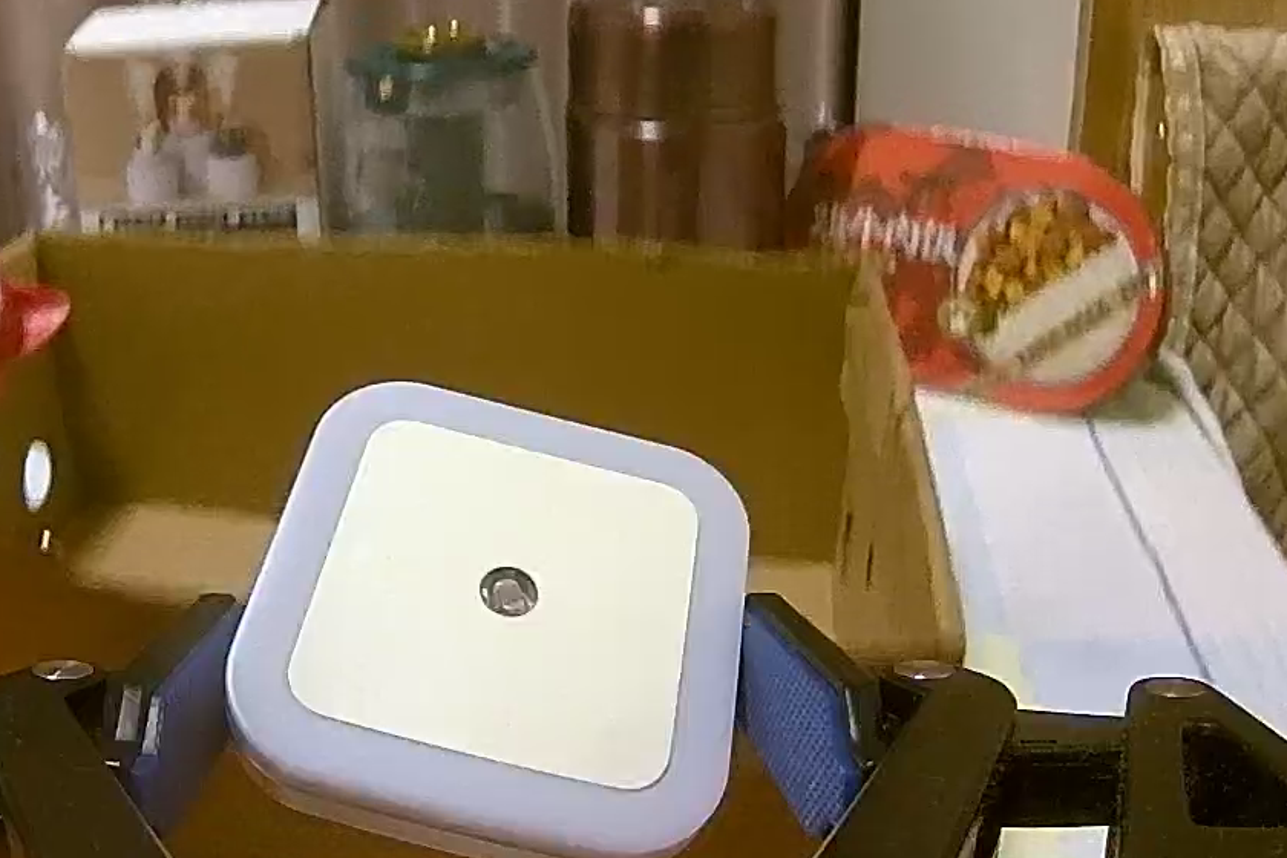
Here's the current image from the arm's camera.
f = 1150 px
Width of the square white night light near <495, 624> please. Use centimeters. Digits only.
6
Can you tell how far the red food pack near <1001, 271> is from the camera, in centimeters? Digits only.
53
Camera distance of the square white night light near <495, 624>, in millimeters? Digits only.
130
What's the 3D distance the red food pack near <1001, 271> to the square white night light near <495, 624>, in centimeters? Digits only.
48
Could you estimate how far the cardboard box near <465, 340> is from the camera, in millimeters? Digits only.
425
